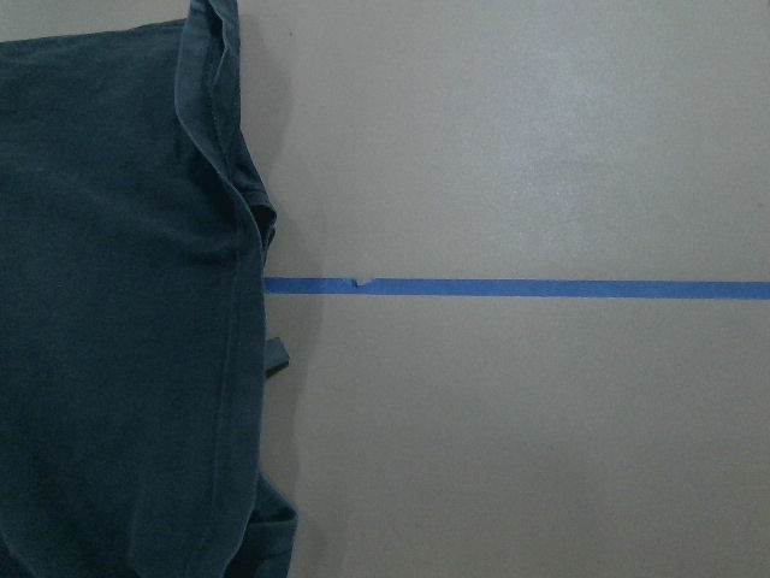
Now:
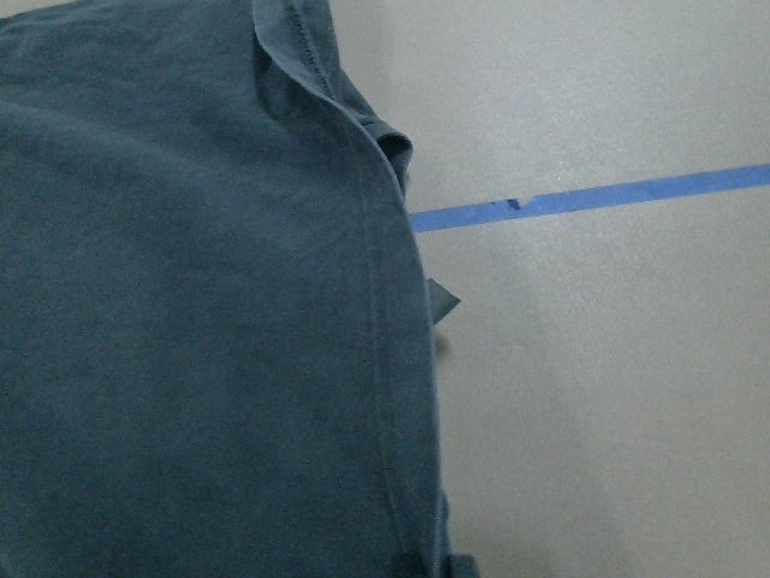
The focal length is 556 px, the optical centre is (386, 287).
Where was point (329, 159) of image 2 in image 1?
[222, 228]
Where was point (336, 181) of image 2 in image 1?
[225, 247]
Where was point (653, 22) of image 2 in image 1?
[501, 137]
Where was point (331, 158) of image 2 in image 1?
[224, 228]
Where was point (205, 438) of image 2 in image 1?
[109, 426]
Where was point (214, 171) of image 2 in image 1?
[139, 220]
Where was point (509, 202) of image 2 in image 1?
[351, 280]
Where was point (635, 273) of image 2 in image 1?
[422, 351]
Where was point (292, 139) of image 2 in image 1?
[199, 205]
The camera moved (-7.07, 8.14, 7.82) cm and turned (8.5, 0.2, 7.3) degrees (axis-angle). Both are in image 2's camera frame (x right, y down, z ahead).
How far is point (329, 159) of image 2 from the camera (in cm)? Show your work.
Match in image 1: (222, 228)
Lens distortion: small
Corrected for the turn = (222, 228) rotated by (-8.5, -0.2, -7.3) degrees = (219, 332)
Shift in y = 332 - 159 = 173 px
Pixels from centre = 332 - 287 = 45 px
Depth = (focal length * move down - pixels from centre * move ahead) / shift = (556 * 8.14 - 45 * 7.82) / 173 = (4525.84 - 351.9) / 173 = 4173.94 / 173 = 24.1 cm
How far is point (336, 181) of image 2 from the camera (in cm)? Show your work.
Match in image 1: (225, 247)
Lens distortion: small
Corrected for the turn = (225, 247) rotated by (-8.5, -0.2, -7.3) degrees = (224, 350)
Shift in y = 350 - 181 = 169 px
Pixels from centre = 350 - 287 = 63 px
Depth = (focal length * move down - pixels from centre * move ahead) / shift = (556 * 8.14 - 63 * 7.82) / 169 = (4525.84 - 492.66) / 169 = 4033.18 / 169 = 23.9 cm
